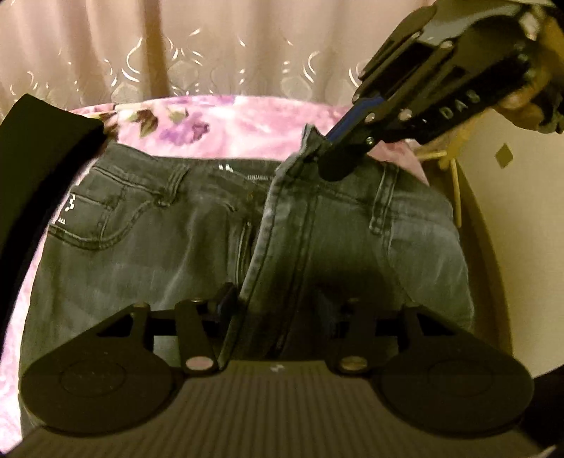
Input: Tell me how far it is between pixel (99, 210) and pixel (110, 247).
A. 2.3 centimetres B. 4.2 centimetres
Output: B. 4.2 centimetres
Input: Tell me how far it is between pixel (422, 381) and pixel (89, 259).
A. 14.6 centimetres B. 23.8 centimetres
Output: B. 23.8 centimetres
Input: Tell me how far it is between pixel (273, 47) and pixel (339, 369).
A. 20.2 centimetres B. 40.3 centimetres C. 80.2 centimetres D. 159.6 centimetres
Output: C. 80.2 centimetres
Input: Pixel (273, 47) or pixel (110, 247), which one's closer?
A. pixel (110, 247) B. pixel (273, 47)
Output: A. pixel (110, 247)
Input: Say which is nearer to the lens: pixel (339, 369) or pixel (99, 210).
A. pixel (99, 210) B. pixel (339, 369)
Output: B. pixel (339, 369)
Input: between pixel (422, 381) and pixel (89, 259) which is further from camera
A. pixel (89, 259) B. pixel (422, 381)
Output: A. pixel (89, 259)
Input: At what distance from the camera does pixel (409, 90) appear?
A. 87.4 centimetres B. 19.9 centimetres C. 9.5 centimetres D. 41.7 centimetres
Output: C. 9.5 centimetres
